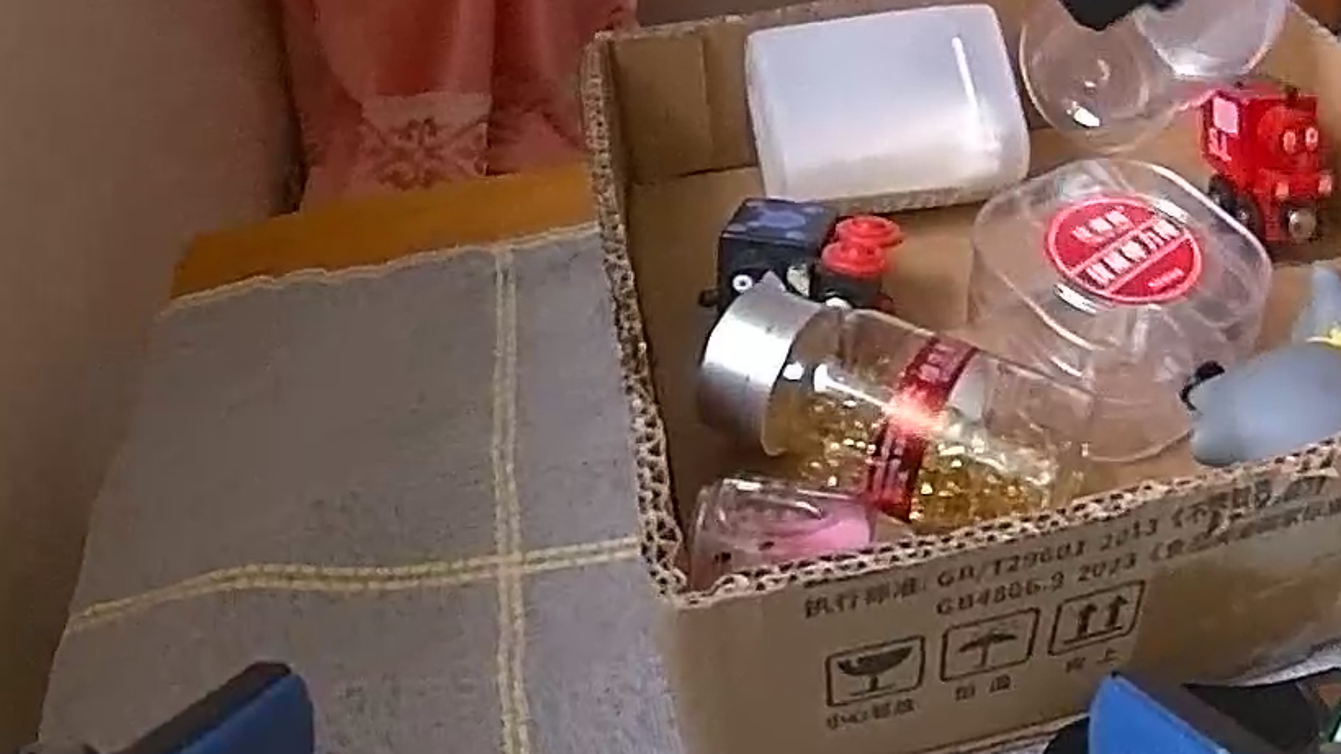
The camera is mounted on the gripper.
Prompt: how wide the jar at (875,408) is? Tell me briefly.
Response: Looks like 0.043 m.

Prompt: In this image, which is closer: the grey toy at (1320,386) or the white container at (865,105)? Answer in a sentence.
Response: That's the grey toy.

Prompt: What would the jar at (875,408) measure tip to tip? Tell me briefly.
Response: 0.096 m end to end.

